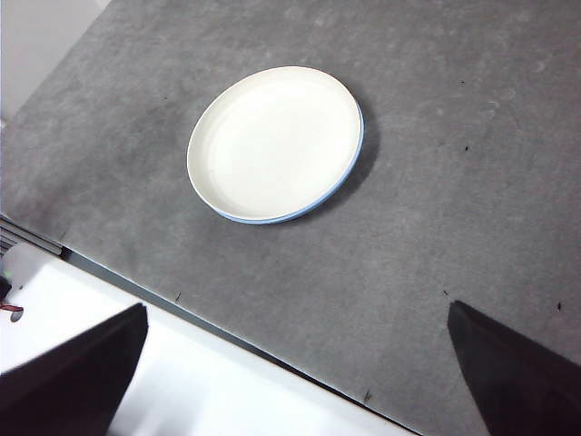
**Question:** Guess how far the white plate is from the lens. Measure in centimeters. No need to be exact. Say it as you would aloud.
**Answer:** forty-eight centimetres

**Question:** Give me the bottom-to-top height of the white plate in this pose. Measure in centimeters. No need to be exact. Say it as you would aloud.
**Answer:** three centimetres

